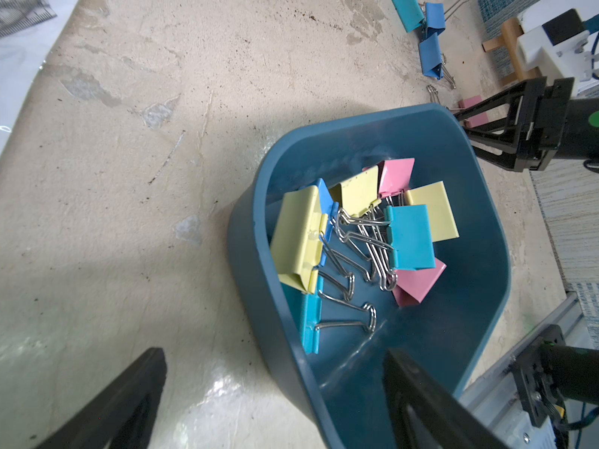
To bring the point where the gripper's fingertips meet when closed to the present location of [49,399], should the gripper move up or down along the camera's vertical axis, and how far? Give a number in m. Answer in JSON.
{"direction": "down", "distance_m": 0.019}

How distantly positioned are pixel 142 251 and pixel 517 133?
35.9 centimetres

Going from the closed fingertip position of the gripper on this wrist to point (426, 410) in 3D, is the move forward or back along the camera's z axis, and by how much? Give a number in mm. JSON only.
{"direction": "back", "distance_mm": 22}

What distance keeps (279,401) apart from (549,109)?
34.3 cm

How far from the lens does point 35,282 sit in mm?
100

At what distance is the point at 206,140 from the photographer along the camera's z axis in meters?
0.156

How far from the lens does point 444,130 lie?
223mm

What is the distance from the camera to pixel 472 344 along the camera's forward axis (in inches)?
6.68

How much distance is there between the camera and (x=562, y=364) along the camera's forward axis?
1.156 feet

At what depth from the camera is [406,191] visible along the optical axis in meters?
0.239

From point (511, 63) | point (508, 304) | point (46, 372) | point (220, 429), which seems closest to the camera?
point (46, 372)

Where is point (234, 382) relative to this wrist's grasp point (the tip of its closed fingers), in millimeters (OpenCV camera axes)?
(-30, 34, 43)

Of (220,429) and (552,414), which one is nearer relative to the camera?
(220,429)

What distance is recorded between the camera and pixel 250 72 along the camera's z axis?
0.185 meters

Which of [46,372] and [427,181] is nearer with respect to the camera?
[46,372]

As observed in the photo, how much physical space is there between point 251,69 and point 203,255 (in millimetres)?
136

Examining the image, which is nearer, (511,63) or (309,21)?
(309,21)

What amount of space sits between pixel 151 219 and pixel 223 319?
0.065 metres

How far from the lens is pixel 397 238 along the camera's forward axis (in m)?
0.220

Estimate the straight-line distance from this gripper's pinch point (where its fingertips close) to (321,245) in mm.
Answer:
71

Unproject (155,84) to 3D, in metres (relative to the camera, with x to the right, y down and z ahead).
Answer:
(-0.087, -0.080, 0.145)

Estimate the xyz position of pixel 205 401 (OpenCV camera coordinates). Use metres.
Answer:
(-0.049, 0.086, 0.129)

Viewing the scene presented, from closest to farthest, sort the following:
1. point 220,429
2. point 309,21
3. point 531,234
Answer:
point 220,429 → point 309,21 → point 531,234

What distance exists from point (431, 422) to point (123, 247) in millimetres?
140

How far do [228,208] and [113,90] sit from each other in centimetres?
8.7

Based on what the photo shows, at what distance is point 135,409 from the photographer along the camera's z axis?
0.241ft

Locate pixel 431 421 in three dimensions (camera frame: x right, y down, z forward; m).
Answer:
(0.036, 0.050, 0.072)
